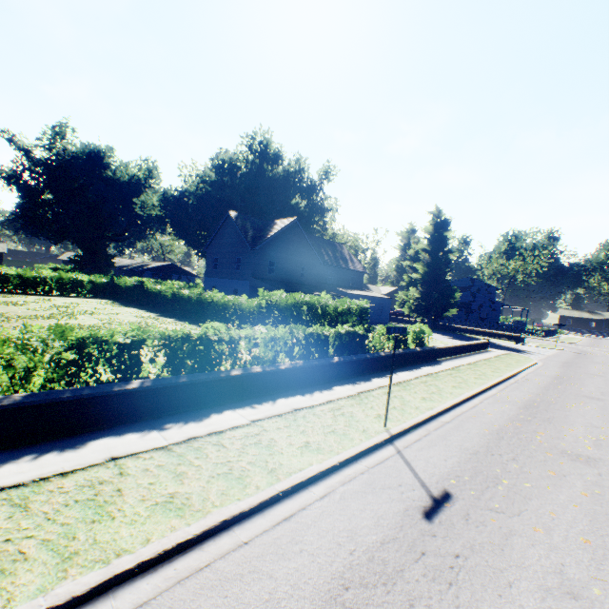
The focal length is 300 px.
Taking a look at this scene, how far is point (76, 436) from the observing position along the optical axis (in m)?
5.38

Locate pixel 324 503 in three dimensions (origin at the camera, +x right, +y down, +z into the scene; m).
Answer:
(0.29, 2.95, 4.50)

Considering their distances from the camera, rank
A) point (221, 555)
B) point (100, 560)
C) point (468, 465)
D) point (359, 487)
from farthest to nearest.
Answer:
point (468, 465) > point (359, 487) > point (221, 555) > point (100, 560)

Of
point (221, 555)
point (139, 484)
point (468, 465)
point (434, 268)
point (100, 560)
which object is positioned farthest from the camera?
point (434, 268)

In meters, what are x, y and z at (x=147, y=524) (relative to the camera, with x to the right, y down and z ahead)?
(-1.88, 2.63, 3.63)

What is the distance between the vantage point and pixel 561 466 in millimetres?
6414

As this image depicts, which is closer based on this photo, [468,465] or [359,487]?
[359,487]

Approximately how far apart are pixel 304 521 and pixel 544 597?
2.78 metres

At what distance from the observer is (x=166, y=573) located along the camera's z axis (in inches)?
126

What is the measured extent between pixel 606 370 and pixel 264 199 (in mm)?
46841

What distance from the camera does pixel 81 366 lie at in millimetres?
6188

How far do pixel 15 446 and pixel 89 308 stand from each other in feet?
70.9

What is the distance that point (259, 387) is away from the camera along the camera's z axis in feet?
27.7

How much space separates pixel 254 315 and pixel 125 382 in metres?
11.9

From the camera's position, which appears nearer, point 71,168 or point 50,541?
point 50,541

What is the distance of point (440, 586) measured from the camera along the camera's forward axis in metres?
3.37

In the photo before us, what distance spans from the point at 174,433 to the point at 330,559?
364cm

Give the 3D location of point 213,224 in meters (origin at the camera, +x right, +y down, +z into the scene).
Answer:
(-14.04, -12.42, 47.03)

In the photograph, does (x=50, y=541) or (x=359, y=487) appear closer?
(x=50, y=541)

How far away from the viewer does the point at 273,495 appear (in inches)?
174

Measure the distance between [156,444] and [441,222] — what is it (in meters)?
40.9

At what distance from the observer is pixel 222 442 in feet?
18.7

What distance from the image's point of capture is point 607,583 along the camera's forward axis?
3.64m
